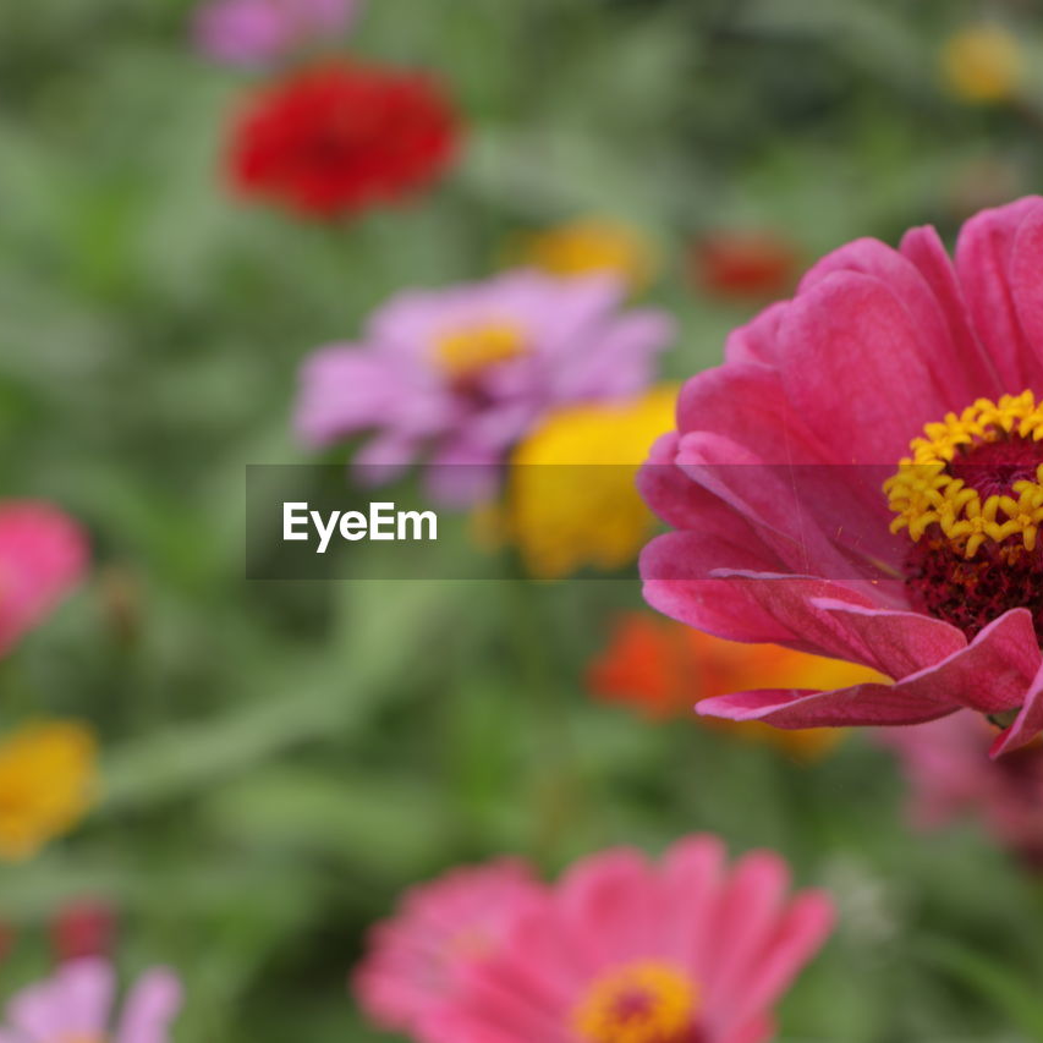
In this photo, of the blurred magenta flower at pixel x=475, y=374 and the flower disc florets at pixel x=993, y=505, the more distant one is the blurred magenta flower.
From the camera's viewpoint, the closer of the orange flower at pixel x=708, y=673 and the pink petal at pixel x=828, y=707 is the pink petal.
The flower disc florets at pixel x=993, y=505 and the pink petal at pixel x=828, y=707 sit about 1.3 inches from each other.
